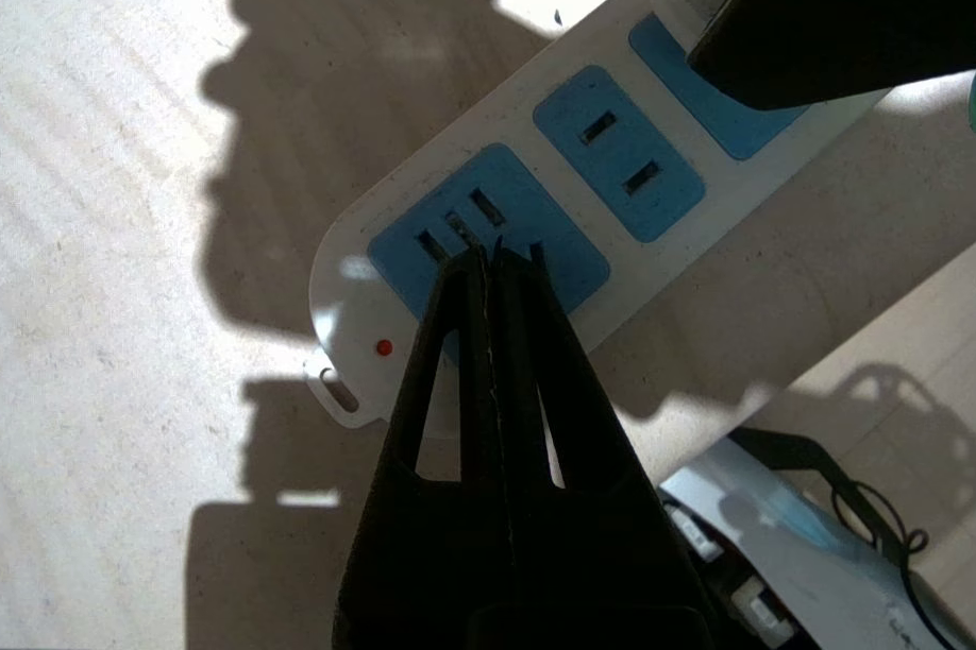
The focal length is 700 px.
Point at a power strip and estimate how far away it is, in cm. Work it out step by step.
Position in the image: (556, 160)
Edge pixels: (484, 99), (647, 302)
Apparent size = sqrt((647 - 484)**2 + (302 - 99)**2) = 260 px
Actual size ~ 5.3 cm
Distance from the camera = focal length * actual size / apparent size = 700 * 5.3 / 260 = 14.3 cm
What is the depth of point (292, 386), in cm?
16.6
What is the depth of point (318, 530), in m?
0.165
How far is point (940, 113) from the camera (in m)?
0.163
